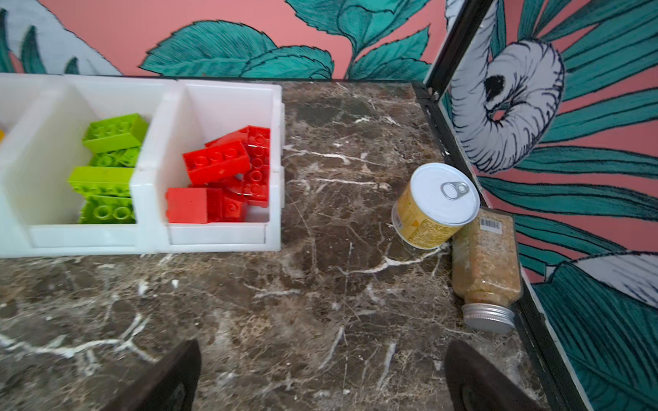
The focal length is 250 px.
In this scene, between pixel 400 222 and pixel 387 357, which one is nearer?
pixel 387 357

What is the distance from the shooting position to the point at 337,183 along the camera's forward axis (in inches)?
13.46

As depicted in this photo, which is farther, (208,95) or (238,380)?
(208,95)

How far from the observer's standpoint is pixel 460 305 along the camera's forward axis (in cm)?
28.0

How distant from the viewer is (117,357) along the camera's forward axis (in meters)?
0.215

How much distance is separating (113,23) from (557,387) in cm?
72.3

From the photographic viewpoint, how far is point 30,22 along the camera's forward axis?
0.353m

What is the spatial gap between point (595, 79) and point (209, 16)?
1.652ft

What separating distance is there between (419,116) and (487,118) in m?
0.106

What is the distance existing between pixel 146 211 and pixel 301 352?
191 mm

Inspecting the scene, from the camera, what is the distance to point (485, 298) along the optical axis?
0.801 ft

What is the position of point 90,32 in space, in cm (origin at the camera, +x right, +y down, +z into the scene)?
(-37.0, -25.0, 37.5)

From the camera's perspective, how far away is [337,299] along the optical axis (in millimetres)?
266

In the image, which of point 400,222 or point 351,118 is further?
point 351,118

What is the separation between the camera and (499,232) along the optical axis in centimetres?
26.9

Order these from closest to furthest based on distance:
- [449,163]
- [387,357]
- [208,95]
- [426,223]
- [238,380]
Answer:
[238,380]
[387,357]
[426,223]
[208,95]
[449,163]

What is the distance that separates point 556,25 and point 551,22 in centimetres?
1.0

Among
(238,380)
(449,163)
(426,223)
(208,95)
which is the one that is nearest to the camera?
(238,380)

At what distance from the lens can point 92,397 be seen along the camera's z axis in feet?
0.654

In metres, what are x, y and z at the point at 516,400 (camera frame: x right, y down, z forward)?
(0.049, 0.047, 0.065)

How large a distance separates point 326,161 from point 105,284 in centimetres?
28.5

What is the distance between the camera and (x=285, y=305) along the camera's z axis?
256 millimetres

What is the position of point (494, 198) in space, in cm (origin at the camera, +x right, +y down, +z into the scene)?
(26.4, -1.0, 40.9)
